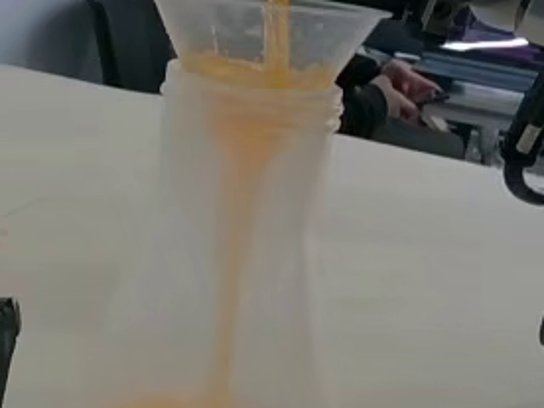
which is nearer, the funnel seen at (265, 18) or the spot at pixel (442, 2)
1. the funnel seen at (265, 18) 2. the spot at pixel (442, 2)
1. the funnel seen at (265, 18)
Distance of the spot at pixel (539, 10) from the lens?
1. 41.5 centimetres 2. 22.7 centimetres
2. 22.7 centimetres
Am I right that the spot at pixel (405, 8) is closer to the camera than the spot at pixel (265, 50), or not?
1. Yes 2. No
2. No
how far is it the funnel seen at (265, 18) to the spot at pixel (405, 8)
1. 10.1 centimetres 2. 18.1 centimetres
1. 10.1 centimetres
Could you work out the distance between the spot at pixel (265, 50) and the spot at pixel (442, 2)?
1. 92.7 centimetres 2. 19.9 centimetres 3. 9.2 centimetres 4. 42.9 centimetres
3. 9.2 centimetres
